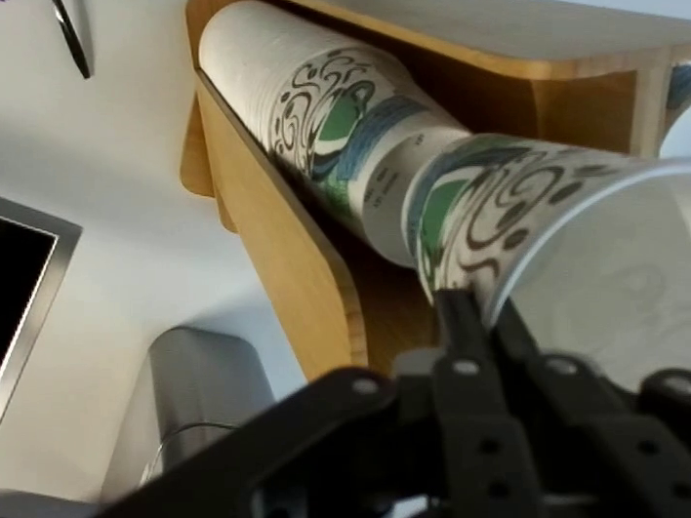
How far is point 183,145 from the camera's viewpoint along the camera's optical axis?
2.170ft

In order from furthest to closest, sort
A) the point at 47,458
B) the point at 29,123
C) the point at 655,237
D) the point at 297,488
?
the point at 47,458 → the point at 29,123 → the point at 655,237 → the point at 297,488

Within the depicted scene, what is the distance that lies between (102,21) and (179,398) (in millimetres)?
326

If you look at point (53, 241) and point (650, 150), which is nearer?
point (650, 150)

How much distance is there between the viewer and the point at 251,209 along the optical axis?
1.391 ft

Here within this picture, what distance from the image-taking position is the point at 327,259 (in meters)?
0.26

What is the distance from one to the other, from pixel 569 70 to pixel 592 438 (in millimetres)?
156

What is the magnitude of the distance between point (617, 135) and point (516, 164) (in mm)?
88

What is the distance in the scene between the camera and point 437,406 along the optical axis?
0.374 ft

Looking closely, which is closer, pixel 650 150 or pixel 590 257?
pixel 590 257

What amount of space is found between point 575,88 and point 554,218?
13.6 cm

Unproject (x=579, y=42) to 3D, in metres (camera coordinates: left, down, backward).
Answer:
(-0.081, -0.076, -0.251)

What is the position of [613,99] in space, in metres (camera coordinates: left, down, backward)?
(-0.095, -0.057, -0.256)

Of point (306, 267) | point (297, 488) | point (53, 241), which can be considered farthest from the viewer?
point (53, 241)

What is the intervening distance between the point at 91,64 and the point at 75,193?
117mm

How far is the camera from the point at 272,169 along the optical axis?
0.35 metres

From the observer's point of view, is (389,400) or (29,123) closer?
(389,400)

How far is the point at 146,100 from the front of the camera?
0.64 m

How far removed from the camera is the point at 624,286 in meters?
0.21

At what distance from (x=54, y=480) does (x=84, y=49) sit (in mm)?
452

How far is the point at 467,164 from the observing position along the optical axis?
212 mm

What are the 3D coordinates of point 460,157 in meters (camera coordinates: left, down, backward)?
(-0.035, -0.031, -0.220)

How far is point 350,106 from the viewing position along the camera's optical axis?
30.5cm
